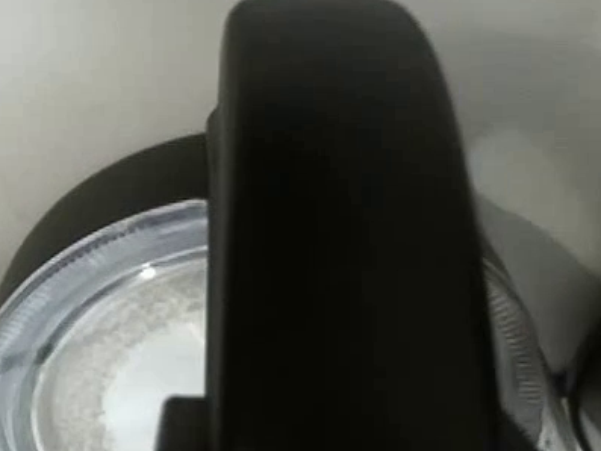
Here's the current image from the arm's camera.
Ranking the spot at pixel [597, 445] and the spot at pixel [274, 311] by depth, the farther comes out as the spot at pixel [597, 445].
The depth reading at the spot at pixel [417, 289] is 14.9 cm.
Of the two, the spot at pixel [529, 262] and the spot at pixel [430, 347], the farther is the spot at pixel [529, 262].
